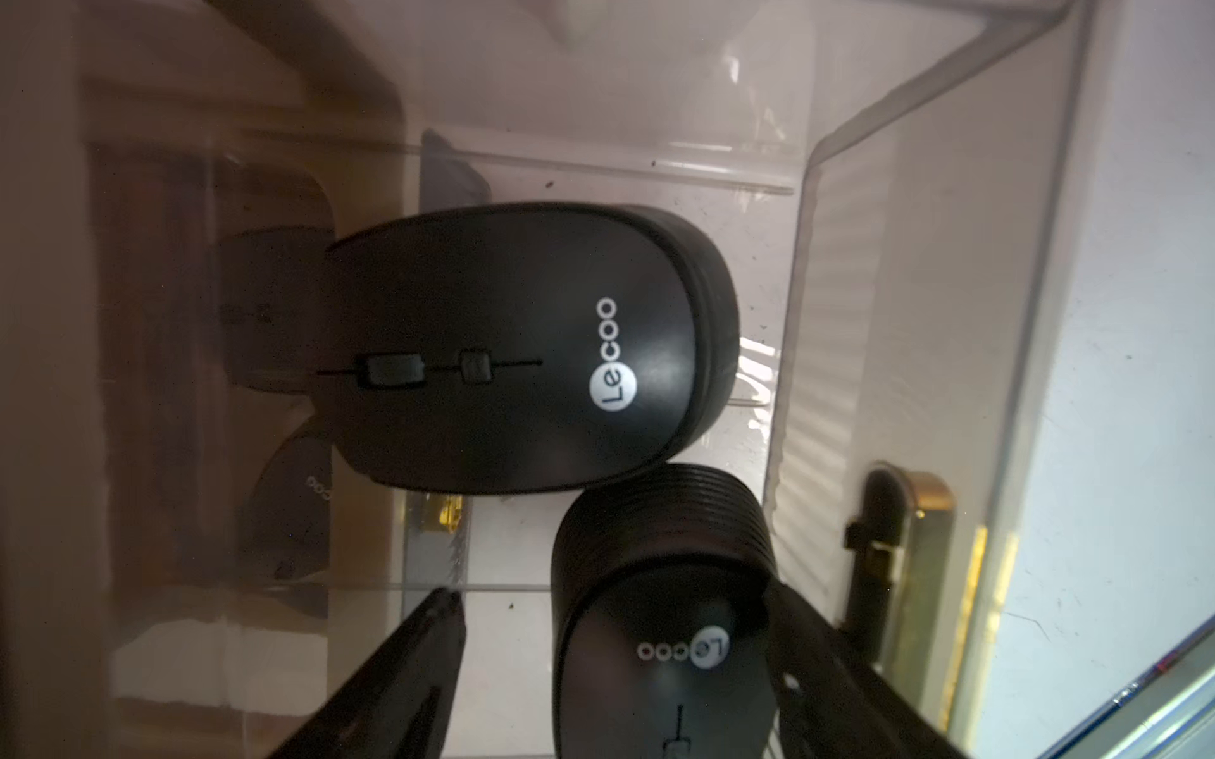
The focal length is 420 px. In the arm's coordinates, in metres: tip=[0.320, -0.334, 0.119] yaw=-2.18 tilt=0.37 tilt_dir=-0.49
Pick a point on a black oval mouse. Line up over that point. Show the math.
Black oval mouse: at (529, 336)
Where the gripper would land: (609, 613)
Gap right in the image ≈ -0.016 m
Gap up in the image ≈ 0.058 m
Image right, in the arm's axes = (cos(yaw), sin(yaw)) = (cos(-2.18), sin(-2.18)) = (-0.572, -0.820)
Image up, in the arm's axes = (-sin(yaw), cos(yaw)) = (0.820, -0.572)
Move = gap right × image right + gap up × image up = -0.016 × (-0.572, -0.820) + 0.058 × (0.820, -0.572) = (0.057, -0.020) m
New position = tip + move = (0.320, -0.334) + (0.057, -0.020) = (0.377, -0.354) m
Distance to move = √(0.057² + (-0.020)²) = 0.060 m
Lined up before the move (within 0.02 m)? 0.060 ≥ 0.02, so no
